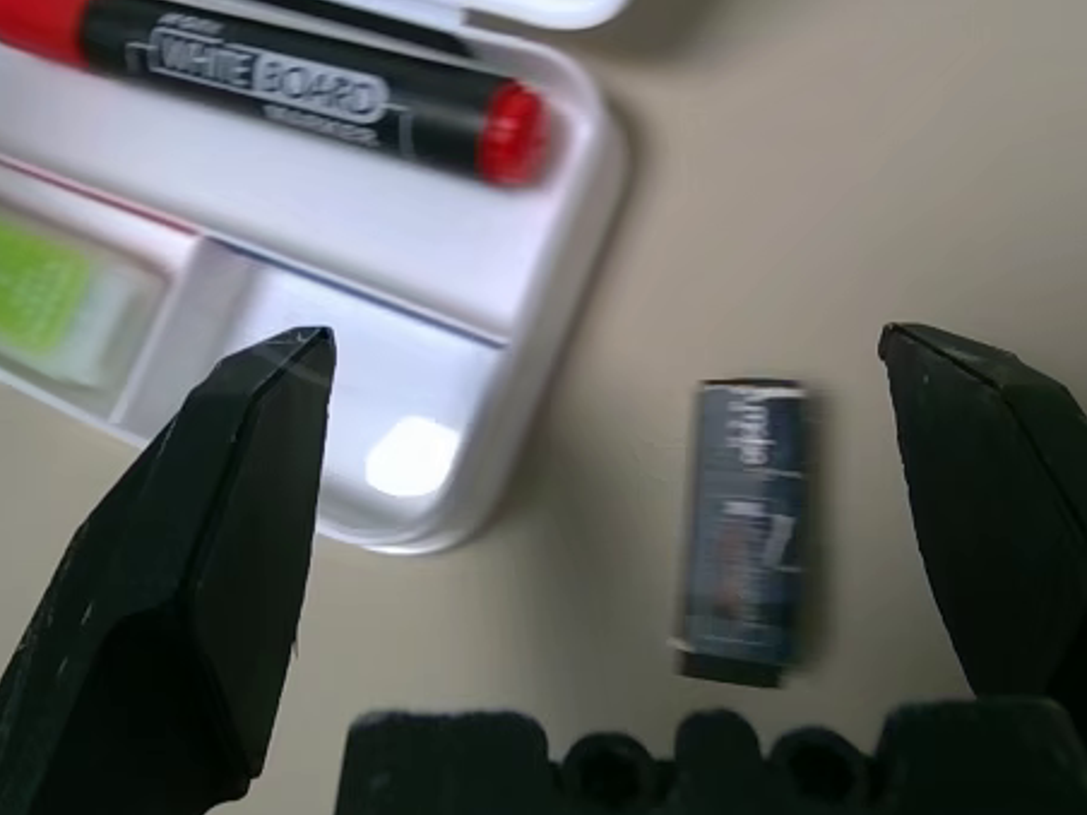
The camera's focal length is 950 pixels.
What's the small grey metallic clip's width in inches?
0.7 in
Which one is deeper in the image, the small grey metallic clip or the glossy white pencil case?
the glossy white pencil case
Okay, and how long is the small grey metallic clip in inches?
1.8 in
Tell me the distance between the small grey metallic clip and the glossy white pencil case. (Unit: inches)
2.1 in
